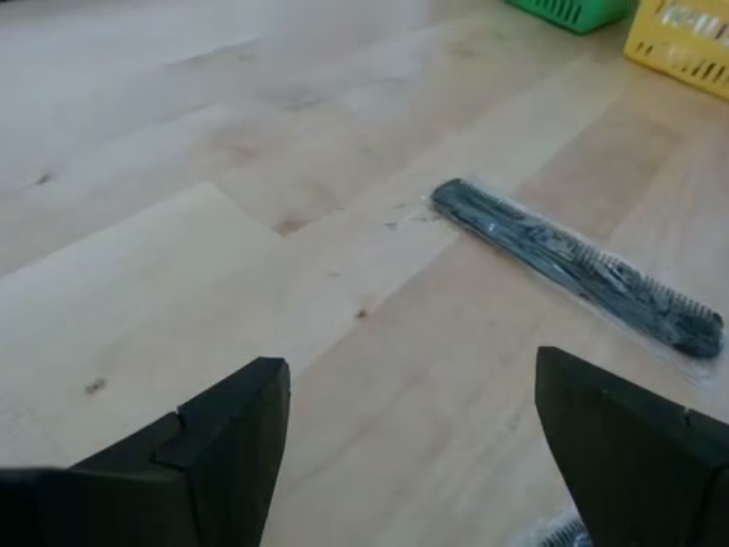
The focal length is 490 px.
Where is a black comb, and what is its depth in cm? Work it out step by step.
Position in the image: (574, 265)
Edges: (435, 190), (721, 345)
Span in the image = sqrt((721 - 435)^2 + (345 - 190)^2) = 325 px
Physical span: about 12.5 cm
Distance = focal length * physical span / span in the image = 490 * 12.5 / 325 = 18.8 cm
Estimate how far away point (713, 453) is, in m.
0.062
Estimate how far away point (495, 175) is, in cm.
23.8
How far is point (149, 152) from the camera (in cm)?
21.4
